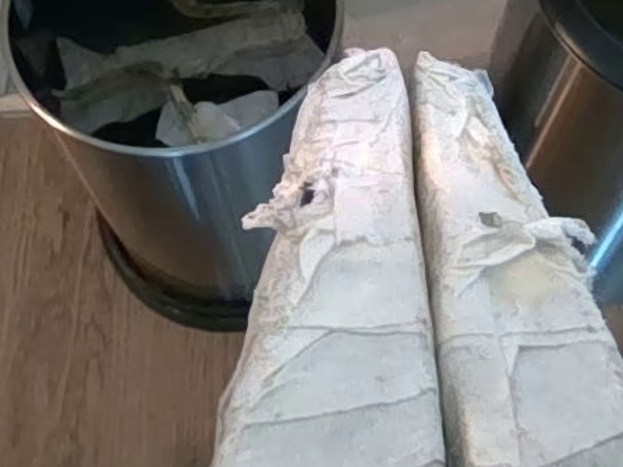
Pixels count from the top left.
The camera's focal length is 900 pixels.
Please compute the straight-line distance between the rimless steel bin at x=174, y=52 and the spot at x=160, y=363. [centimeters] About 25.4 centimeters.
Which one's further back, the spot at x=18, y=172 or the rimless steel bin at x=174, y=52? Probably the spot at x=18, y=172.
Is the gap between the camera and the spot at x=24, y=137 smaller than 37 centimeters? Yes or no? no
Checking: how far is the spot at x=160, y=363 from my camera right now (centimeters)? About 74.3 centimeters.
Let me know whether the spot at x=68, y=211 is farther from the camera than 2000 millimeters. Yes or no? no
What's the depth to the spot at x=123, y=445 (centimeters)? That's 72.2 centimeters.
